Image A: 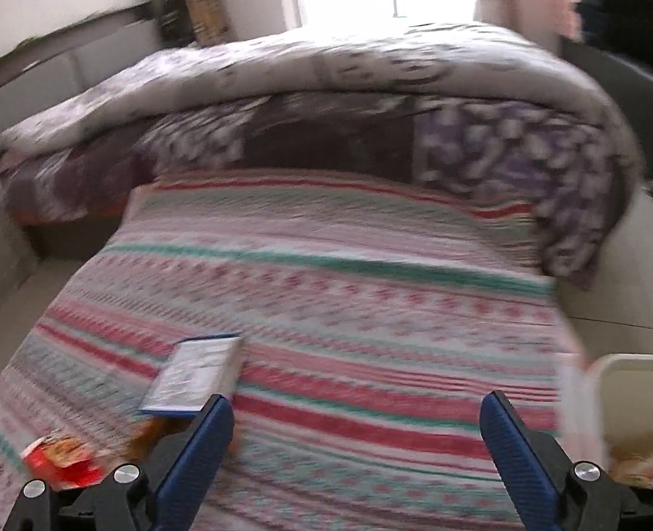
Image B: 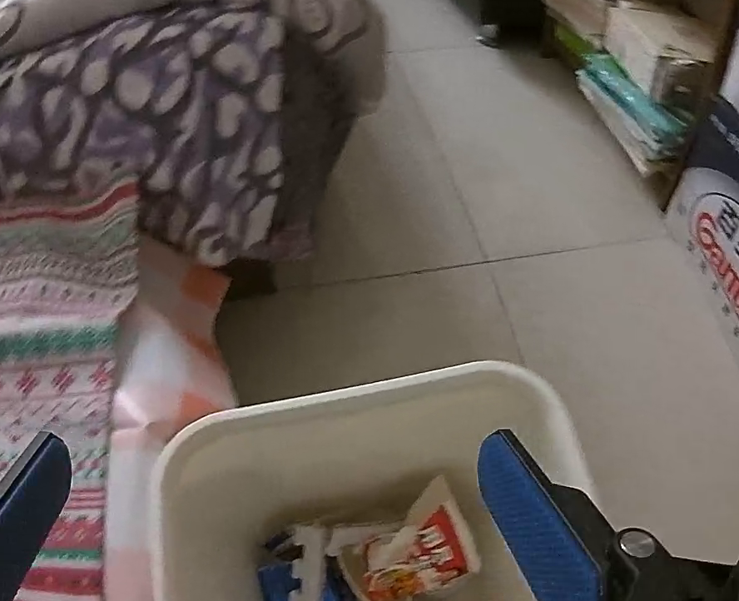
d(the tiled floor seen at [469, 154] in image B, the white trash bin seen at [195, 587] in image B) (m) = 0.738
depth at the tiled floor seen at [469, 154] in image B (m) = 0.808
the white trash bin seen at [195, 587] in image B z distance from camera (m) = 0.242
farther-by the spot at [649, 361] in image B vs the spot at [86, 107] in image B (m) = 0.217
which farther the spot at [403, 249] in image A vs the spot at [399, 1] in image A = spot at [399, 1] in image A
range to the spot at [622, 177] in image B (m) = 0.777
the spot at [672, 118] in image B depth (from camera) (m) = 0.636
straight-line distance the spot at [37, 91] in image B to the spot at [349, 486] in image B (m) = 0.425
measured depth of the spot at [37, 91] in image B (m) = 0.357
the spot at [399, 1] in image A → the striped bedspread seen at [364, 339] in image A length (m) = 2.551
